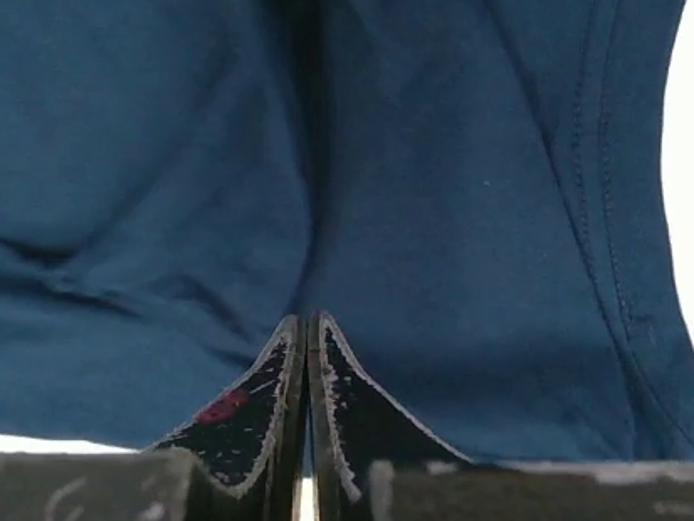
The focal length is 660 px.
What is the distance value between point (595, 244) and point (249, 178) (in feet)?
0.362

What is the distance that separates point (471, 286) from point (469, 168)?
40 mm

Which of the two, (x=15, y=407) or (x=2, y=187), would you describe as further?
(x=15, y=407)

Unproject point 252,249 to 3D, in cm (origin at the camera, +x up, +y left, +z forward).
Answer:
(0.4, 3.3, 23.0)

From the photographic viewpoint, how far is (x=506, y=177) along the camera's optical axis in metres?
0.195

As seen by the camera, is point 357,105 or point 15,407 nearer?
point 357,105

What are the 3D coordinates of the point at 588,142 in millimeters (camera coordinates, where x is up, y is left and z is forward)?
(33, -68, 185)

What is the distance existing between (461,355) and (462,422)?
28 mm

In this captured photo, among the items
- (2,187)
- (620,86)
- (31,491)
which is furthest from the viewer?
(2,187)

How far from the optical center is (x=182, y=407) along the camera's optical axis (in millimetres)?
279

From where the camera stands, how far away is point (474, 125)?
191 mm

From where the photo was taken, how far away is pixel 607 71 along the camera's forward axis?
0.175m

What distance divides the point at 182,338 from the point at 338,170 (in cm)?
10.0

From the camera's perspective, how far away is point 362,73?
0.192 metres

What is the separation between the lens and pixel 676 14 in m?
0.165

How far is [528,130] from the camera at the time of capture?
18.7cm

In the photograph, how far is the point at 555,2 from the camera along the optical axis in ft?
0.558
